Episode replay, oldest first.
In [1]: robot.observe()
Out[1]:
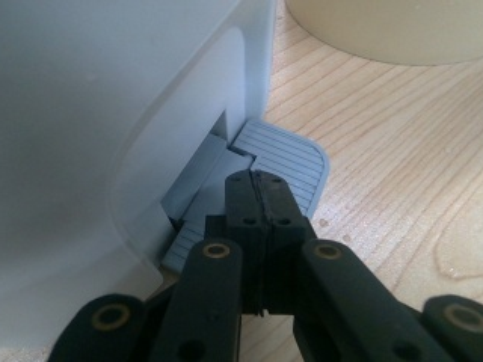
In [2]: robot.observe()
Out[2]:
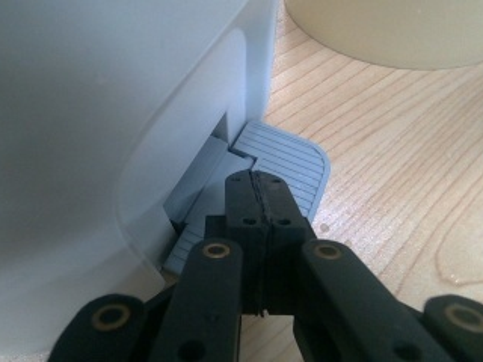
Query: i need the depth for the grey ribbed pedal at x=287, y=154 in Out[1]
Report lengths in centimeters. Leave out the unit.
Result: 13.6
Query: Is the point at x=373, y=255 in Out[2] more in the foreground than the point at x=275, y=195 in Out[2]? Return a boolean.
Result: False
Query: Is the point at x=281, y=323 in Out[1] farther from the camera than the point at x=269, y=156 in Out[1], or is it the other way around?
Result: point at x=269, y=156 in Out[1]
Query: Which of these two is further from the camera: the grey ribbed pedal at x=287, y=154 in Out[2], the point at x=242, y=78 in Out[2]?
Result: grey ribbed pedal at x=287, y=154 in Out[2]
